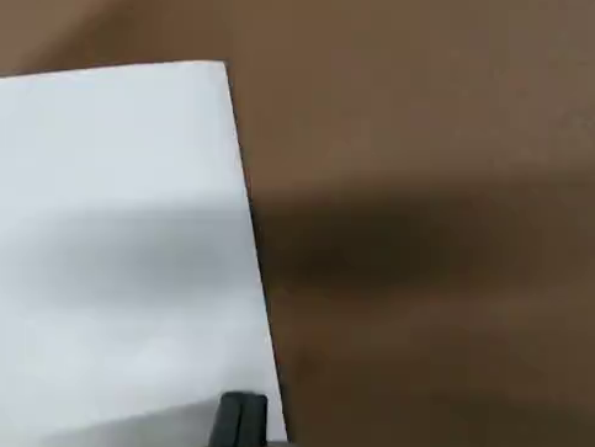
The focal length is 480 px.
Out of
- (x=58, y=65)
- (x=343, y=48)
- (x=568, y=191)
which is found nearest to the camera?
(x=568, y=191)

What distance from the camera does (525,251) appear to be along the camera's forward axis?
121 mm

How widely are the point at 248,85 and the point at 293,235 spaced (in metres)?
0.049

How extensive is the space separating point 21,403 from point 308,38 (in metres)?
0.154

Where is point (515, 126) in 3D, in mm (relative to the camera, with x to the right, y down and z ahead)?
(52, -23, 119)

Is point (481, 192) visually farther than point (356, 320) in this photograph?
No

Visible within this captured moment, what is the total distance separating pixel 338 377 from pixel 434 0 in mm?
110

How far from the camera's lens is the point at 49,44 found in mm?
190

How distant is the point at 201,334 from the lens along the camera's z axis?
0.156 m

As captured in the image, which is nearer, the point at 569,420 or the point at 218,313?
the point at 569,420

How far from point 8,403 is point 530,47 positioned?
192mm

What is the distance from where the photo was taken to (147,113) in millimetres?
151

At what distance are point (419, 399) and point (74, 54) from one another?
176mm

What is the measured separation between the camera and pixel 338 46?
13.7cm

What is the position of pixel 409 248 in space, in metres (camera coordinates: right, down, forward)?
(0.031, 0.007, 0.135)

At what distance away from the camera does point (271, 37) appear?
146 millimetres

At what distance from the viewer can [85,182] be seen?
15.2 centimetres

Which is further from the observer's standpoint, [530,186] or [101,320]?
[101,320]

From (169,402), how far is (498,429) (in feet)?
0.336

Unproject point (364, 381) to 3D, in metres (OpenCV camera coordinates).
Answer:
(0.020, 0.049, 0.146)

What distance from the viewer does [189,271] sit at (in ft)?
0.507

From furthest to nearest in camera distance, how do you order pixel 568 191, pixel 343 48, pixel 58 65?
pixel 58 65 > pixel 343 48 > pixel 568 191

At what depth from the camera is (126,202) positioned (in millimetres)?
152
